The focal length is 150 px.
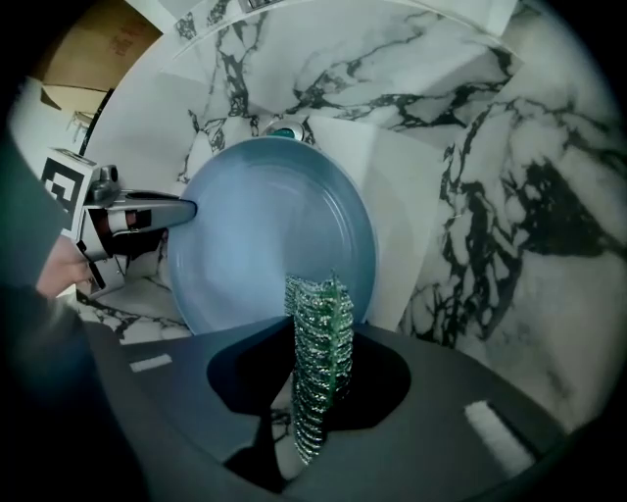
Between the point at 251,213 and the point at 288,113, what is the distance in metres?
0.144

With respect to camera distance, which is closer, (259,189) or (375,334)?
(375,334)

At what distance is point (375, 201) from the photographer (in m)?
0.138

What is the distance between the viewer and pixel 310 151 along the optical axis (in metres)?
0.119

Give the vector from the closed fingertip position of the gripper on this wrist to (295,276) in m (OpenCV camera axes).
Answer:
(-0.013, -0.021, 0.039)

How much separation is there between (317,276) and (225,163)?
6.51 inches

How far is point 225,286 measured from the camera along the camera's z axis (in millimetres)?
161

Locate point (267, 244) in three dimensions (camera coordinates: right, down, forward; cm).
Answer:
(-5.0, 0.0, 15.3)

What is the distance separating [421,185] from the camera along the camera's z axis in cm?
12.8

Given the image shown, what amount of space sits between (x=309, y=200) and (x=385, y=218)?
0.077 metres

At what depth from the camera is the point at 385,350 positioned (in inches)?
2.24

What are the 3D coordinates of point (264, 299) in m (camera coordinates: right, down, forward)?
(-0.056, 0.060, 0.151)

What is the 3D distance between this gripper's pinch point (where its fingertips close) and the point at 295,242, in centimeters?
6.9

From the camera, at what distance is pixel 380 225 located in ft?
0.449

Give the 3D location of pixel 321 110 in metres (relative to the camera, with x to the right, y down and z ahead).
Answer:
(0.008, -0.158, 0.138)

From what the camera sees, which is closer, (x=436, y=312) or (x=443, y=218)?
(x=436, y=312)

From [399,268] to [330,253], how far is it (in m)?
0.069

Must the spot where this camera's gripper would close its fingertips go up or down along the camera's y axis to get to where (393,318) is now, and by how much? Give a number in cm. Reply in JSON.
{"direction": "down", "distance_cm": 2.2}

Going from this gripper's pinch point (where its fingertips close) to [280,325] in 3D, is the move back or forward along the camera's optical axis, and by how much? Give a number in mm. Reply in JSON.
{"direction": "back", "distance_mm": 24}

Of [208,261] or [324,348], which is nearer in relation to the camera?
[324,348]

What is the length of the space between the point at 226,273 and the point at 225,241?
0.124 feet

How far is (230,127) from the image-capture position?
178 mm

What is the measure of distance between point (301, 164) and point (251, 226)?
3.36 inches

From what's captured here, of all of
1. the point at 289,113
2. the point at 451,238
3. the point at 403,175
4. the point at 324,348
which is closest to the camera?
the point at 324,348

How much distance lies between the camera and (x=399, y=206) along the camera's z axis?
0.133 meters

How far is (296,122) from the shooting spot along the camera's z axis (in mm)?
157

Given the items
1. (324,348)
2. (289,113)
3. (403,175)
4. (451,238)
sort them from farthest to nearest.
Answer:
(289,113), (403,175), (451,238), (324,348)
